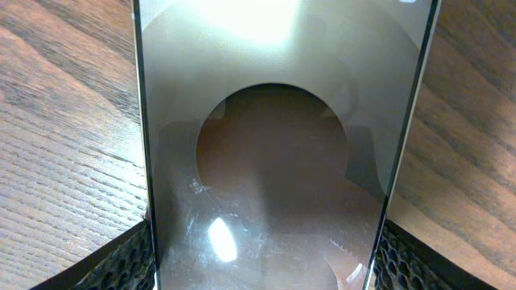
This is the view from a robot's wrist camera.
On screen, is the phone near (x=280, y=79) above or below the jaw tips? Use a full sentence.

The phone near (x=280, y=79) appears above the jaw tips in the image.

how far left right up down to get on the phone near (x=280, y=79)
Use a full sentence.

The gripper is lined up with the phone once it moves 0.6 centimeters to the right and 5.7 centimeters up.

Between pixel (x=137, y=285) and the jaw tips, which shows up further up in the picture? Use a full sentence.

In the picture, the jaw tips appear further up.

